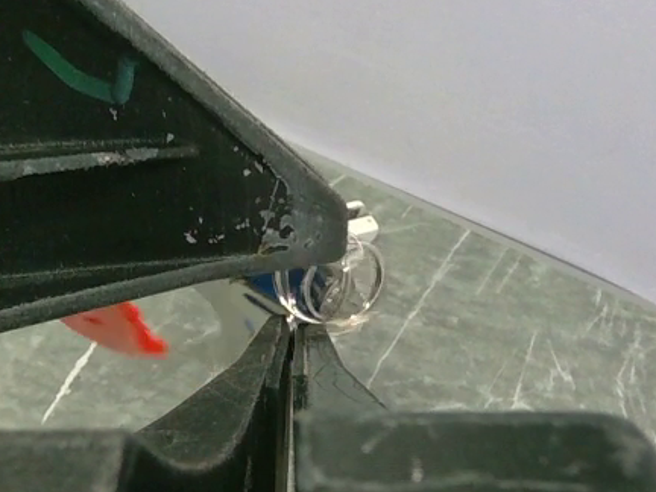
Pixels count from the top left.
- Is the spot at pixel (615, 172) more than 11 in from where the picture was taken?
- yes
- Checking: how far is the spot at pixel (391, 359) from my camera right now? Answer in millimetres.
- around 518 mm
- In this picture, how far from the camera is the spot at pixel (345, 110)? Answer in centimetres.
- around 64.5 cm
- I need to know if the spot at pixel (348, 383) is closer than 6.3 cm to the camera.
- no
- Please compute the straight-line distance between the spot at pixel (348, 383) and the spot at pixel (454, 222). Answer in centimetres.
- around 58.3 cm
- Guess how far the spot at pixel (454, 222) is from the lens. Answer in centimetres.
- around 66.4 cm
